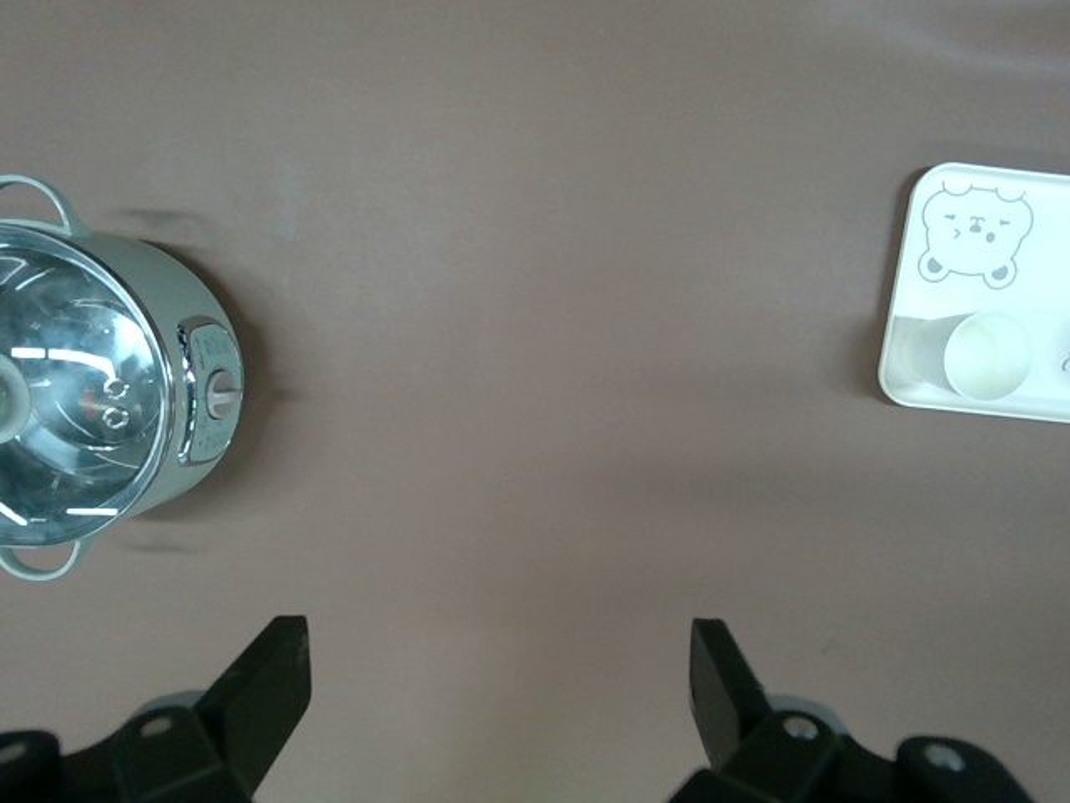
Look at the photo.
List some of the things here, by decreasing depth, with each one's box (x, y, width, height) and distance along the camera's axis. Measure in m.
1. white cup: [901, 311, 132, 91]; 0.525 m
2. white tray: [879, 164, 191, 258]; 0.520 m
3. white electric cooking pot: [0, 176, 242, 405]; 0.514 m

